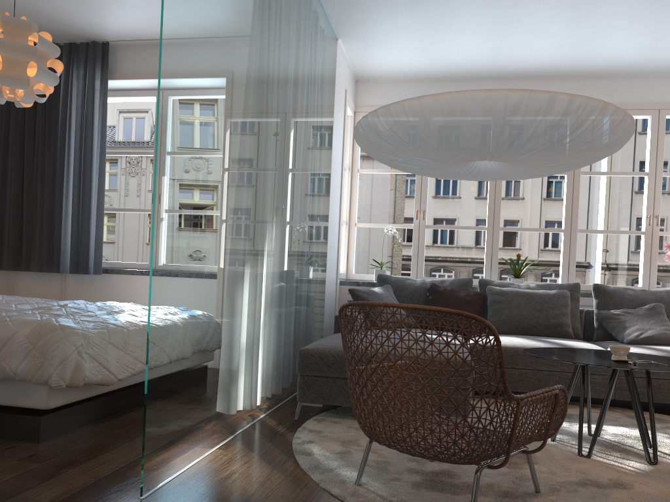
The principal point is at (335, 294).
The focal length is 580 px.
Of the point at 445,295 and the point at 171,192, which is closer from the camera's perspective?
the point at 171,192

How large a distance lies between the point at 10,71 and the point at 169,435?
8.73 ft

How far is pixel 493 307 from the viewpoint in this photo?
466 centimetres

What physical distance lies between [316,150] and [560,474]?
2.77m

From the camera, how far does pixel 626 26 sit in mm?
4293

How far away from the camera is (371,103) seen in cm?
566

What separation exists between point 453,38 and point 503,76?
38.2 inches

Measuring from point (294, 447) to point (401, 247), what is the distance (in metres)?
59.9

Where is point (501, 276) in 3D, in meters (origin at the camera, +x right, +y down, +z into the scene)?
(16.66, -1.83, 57.90)

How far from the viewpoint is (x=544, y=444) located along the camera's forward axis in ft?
6.83

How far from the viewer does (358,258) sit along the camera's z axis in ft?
209

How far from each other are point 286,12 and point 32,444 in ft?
8.68

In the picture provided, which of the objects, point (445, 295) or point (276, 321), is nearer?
point (276, 321)

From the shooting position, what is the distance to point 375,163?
207 ft

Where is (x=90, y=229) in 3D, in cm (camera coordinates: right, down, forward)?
(-215, -58, 509)

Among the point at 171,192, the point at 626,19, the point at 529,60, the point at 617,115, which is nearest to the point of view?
the point at 171,192

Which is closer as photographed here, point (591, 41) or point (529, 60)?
point (591, 41)

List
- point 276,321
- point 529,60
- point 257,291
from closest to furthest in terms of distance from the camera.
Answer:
point 257,291
point 276,321
point 529,60

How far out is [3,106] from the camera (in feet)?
17.2

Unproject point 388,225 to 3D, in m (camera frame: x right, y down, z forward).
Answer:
(0.52, -0.67, 5.65)

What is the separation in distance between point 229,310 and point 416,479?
1.13 meters

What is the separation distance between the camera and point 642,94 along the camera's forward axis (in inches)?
204

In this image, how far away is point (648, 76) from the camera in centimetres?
518
